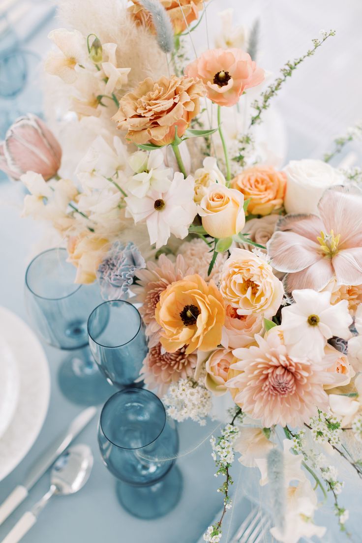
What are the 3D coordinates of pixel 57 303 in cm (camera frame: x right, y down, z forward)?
(-16, 4, 61)

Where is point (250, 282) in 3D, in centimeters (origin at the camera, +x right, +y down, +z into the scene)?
(7, 1, 45)

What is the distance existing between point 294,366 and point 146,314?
183 mm

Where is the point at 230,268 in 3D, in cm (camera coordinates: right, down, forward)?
(5, 0, 44)

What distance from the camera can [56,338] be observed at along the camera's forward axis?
0.66 metres

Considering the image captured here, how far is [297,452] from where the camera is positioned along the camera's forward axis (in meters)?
0.48

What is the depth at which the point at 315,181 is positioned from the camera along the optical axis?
56 cm

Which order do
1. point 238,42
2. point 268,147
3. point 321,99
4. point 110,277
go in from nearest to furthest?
1. point 110,277
2. point 238,42
3. point 268,147
4. point 321,99

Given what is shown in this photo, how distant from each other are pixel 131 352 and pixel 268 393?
19cm

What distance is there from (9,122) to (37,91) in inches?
3.6

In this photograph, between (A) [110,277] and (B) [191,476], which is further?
(B) [191,476]

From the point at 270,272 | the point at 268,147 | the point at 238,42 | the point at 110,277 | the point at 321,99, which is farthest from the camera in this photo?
the point at 321,99

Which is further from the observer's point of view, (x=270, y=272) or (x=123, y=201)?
(x=123, y=201)

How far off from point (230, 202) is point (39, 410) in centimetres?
42

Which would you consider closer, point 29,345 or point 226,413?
point 226,413

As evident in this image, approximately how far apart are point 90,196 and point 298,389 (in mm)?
291

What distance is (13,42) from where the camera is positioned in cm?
114

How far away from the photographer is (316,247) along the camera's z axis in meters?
0.50

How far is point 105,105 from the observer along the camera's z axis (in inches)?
22.1

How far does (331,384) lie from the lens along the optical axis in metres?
0.43

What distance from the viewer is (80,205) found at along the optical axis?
1.72ft

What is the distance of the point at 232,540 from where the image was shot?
586 mm

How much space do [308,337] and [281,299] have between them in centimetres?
5
